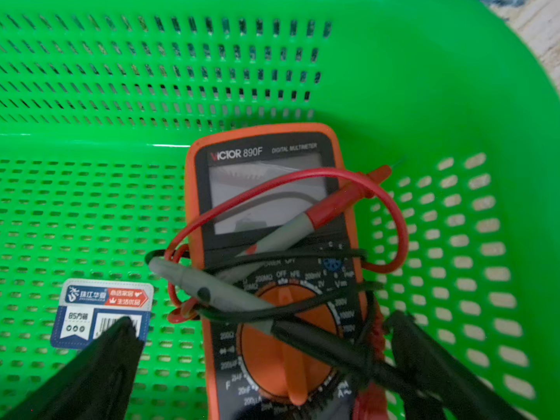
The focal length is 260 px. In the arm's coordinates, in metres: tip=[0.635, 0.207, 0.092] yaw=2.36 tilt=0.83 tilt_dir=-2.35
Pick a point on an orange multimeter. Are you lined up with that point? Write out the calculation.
Orange multimeter: at (270, 203)
Where the gripper would land if it went straight down: (264, 333)
Error right in the picture ~ 0.003 m
Error up in the picture ~ 0.051 m
Picture right, in the arm's axes = (cos(yaw), sin(yaw)) = (cos(2.36), sin(2.36)) = (-0.710, 0.704)
Picture up, in the arm's axes = (-sin(yaw), cos(yaw)) = (-0.704, -0.710)
Move = error right * picture right + error up * picture up = 0.003 * (-0.710, 0.704) + 0.051 * (-0.704, -0.710) = (-0.038, -0.034) m
Target = tip + move = (0.635, 0.207) + (-0.038, -0.034) = (0.597, 0.173) m
Distance to move = sqrt((-0.038)**2 + (-0.034)**2) = 0.051 m
Lined up (within 0.02 m)? 0.051 >= 0.02, so no
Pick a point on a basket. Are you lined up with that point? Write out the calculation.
Basket: at (54, 215)
Where the gripper would land if it went straight down: (264, 333)
Error right in the picture ~ -0.138 m
Error up in the picture ~ 0.057 m
Picture right, in the arm's axes = (cos(yaw), sin(yaw)) = (cos(2.36), sin(2.36)) = (-0.710, 0.704)
Picture up, in the arm's axes = (-sin(yaw), cos(yaw)) = (-0.704, -0.710)
Move = error right * picture right + error up * picture up = -0.138 * (-0.710, 0.704) + 0.057 * (-0.704, -0.710) = (0.058, -0.138) m
Target = tip + move = (0.635, 0.207) + (0.058, -0.138) = (0.693, 0.069) m
Distance to move = sqrt(0.058**2 + (-0.138)**2) = 0.150 m
Lined up (within 0.02 m)? 0.150 >= 0.02, so no
